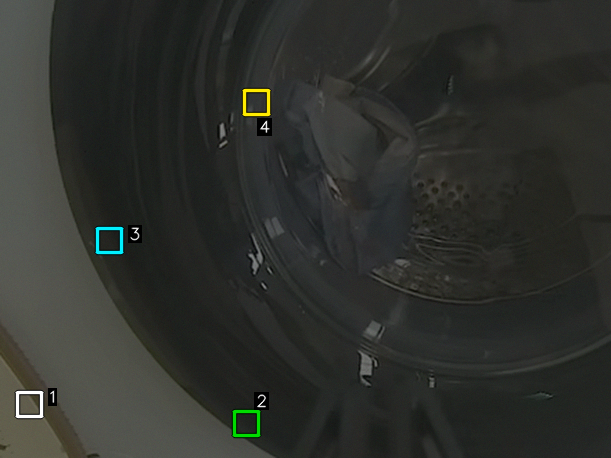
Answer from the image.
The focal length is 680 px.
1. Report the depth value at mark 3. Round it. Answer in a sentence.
The range from the camera to mark 3 is 41 centimeters.
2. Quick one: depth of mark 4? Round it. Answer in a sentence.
From the lens, mark 4 is about 42 centimeters away.
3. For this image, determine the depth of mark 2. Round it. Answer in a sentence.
As far as I can tell, mark 2 is 43 centimeters from the camera.
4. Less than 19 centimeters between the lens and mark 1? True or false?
False.
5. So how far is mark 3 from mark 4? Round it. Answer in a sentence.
Measured point to point, mark 3 and mark 4 are 12 centimeters apart.
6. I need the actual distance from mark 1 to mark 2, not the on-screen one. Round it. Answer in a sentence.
distance from mark 1 to mark 2 is roughly 14 centimeters
